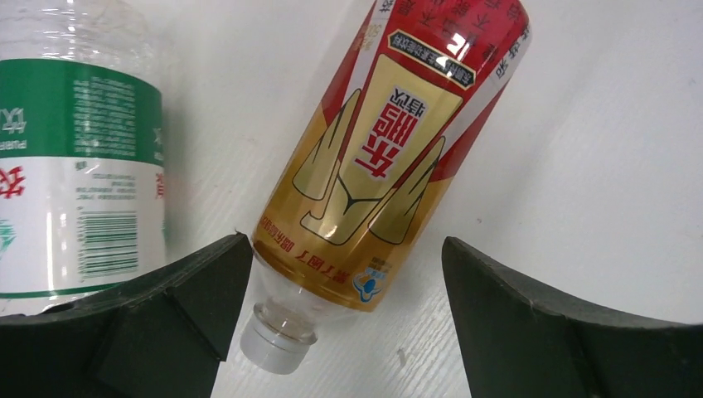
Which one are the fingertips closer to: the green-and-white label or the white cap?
white cap
